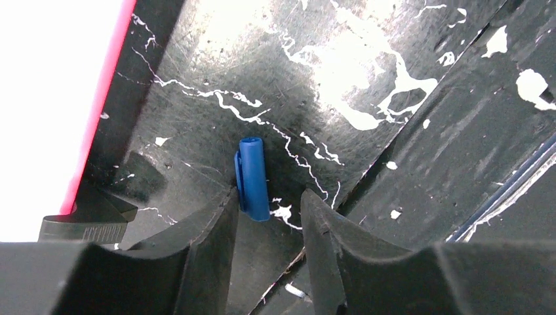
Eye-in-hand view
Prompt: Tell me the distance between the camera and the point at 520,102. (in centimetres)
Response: approximately 13.9 centimeters

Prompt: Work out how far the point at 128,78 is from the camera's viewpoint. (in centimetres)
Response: approximately 13.1 centimeters

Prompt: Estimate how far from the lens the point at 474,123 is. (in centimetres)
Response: approximately 14.3 centimeters

